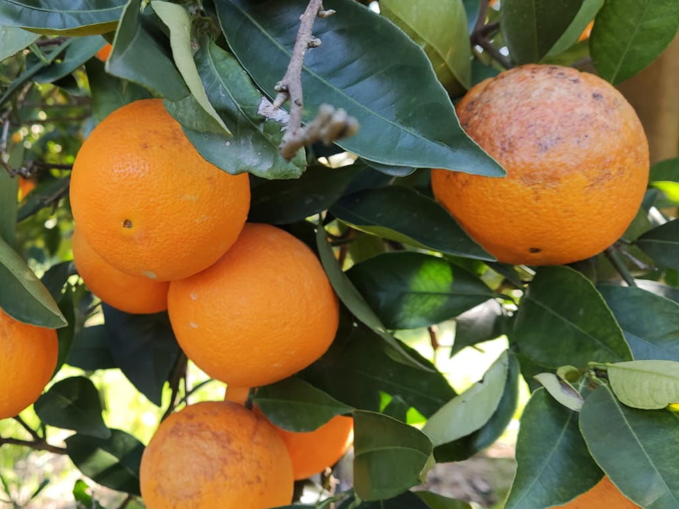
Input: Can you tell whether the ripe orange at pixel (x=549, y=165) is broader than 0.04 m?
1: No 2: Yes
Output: 2
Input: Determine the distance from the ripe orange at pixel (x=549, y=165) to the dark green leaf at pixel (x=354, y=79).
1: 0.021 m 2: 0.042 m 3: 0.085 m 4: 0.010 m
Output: 3
